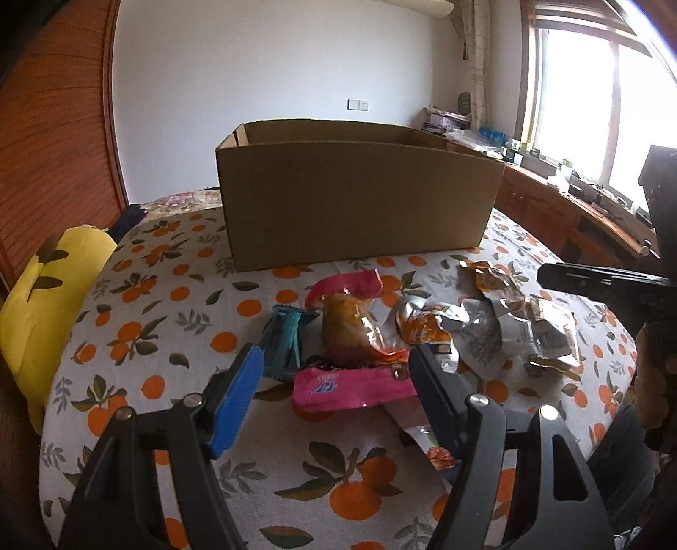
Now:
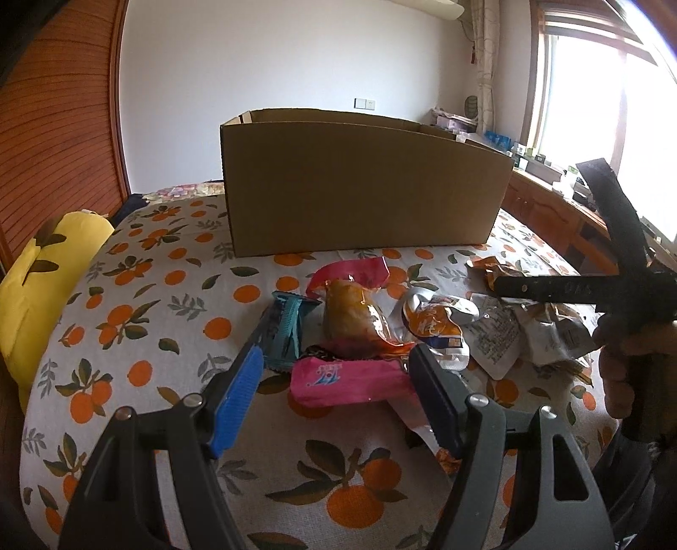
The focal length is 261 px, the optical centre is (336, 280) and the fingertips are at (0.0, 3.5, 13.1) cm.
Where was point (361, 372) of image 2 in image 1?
[357, 379]
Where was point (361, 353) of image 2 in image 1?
[356, 363]
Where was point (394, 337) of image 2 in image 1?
[388, 346]
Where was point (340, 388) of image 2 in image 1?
[338, 394]
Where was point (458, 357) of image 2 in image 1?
[447, 362]
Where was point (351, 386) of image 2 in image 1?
[349, 392]
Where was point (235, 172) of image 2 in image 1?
[233, 193]
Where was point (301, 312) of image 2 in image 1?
[301, 325]
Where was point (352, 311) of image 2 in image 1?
[347, 324]
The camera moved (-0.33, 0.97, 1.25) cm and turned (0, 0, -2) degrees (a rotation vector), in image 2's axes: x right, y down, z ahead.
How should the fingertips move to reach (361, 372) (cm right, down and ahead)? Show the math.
Same point in image 1: (357, 379)
Lens distortion: small
Without the rotation = (357, 379) rotated by (0, 0, 2) degrees = (354, 380)
Parallax in y = 380 − 372 = 8 px, too small to triangulate
Depth by eye ≈ 11.9 cm
Right of the camera ≈ 1.2 cm
Down from the camera ≈ 4.4 cm
From the fingertips = (right, down, depth) − fingertips = (1.2, 4.4, 11.9) − (0.0, 3.5, 13.1) = (1.2, 0.9, -1.2) cm
Between the fingers? yes
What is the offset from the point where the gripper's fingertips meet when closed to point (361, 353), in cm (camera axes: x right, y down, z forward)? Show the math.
Same point in image 1: (356, 363)
Lens distortion: too large to triangulate
Depth by eye ≈ 13.8 cm
Right of the camera ≈ 1.4 cm
Down from the camera ≈ 4.0 cm
From the fingertips = (right, down, depth) − fingertips = (1.4, 4.0, 13.8) − (0.0, 3.5, 13.1) = (1.4, 0.5, 0.7) cm
Between the fingers? maybe
